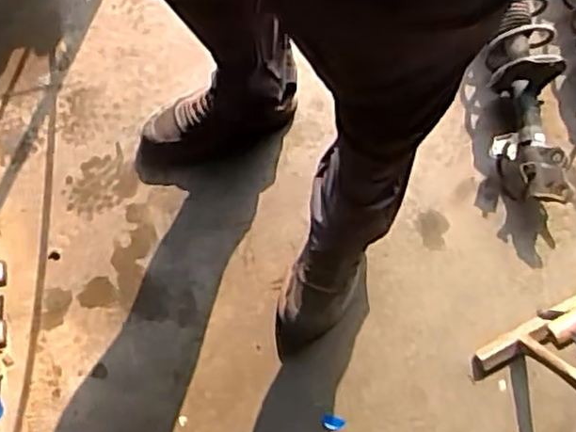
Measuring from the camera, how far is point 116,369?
3.797ft

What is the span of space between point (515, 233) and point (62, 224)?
2.560 feet

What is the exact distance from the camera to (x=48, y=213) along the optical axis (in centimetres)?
122.2

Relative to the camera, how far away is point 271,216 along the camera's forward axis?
4.026 ft

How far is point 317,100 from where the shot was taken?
128.0 cm

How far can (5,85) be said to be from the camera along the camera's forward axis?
4.200 ft

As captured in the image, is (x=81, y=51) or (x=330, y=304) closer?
(x=330, y=304)

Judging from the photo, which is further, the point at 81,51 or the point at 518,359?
the point at 81,51

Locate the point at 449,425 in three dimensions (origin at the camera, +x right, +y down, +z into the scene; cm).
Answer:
(25.8, 33.4, 113.6)

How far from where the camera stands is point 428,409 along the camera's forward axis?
44.83 inches

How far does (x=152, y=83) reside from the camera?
130.1 cm

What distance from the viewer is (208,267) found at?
1.203m

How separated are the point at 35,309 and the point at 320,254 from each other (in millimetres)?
482

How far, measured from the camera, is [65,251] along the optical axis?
3.945ft

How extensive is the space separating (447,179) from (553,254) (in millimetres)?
216

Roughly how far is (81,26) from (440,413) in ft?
3.080

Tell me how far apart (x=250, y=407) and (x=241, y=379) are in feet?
0.149

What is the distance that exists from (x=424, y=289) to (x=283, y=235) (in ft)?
0.832

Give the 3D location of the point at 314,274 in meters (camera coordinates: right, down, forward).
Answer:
(0.043, 0.094, 1.143)

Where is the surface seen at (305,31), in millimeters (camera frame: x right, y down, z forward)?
(17, -181, 681)
